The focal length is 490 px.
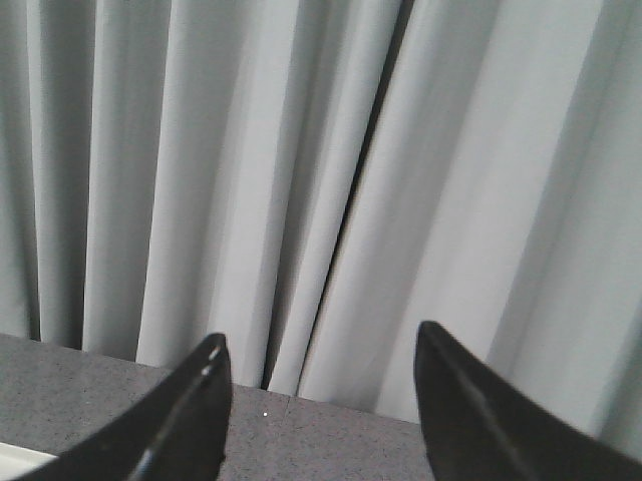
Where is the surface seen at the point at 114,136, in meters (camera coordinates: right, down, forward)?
(-0.265, -0.121, 0.648)

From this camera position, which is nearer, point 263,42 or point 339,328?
point 263,42

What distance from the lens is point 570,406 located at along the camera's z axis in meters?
0.679

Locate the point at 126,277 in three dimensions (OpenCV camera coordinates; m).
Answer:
(-0.280, 0.070, 0.728)

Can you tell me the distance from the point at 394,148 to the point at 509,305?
0.250 metres

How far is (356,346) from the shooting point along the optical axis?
0.693 m

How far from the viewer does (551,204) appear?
1.981ft

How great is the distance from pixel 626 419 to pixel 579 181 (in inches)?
13.67

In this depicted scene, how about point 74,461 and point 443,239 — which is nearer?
point 74,461

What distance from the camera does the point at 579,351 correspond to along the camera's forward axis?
659 millimetres

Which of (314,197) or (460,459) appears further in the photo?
(314,197)

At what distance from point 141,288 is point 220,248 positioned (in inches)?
6.20

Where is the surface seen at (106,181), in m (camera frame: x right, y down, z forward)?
(-0.281, -0.063, 0.663)

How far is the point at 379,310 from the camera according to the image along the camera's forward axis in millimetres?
684

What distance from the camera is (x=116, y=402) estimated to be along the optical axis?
634 mm

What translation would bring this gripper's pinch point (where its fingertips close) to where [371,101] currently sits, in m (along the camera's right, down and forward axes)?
(0.061, -0.184, 0.472)

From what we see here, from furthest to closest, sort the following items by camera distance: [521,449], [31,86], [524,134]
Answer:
[31,86], [524,134], [521,449]

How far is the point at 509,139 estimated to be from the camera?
0.590 m

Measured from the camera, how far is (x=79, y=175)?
69.5cm

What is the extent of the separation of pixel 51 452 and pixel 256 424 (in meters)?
0.231

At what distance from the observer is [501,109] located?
588 mm

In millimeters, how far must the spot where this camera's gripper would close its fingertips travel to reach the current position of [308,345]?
595

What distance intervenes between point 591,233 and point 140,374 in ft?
2.056

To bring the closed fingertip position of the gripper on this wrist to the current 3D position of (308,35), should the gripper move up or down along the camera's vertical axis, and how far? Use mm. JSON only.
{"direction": "up", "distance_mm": 257}

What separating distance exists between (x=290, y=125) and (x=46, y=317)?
1.516 ft

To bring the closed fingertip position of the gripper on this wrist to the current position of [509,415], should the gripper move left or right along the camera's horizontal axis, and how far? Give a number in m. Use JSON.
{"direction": "right", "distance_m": 0.025}

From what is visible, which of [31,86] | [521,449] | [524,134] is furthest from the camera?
[31,86]
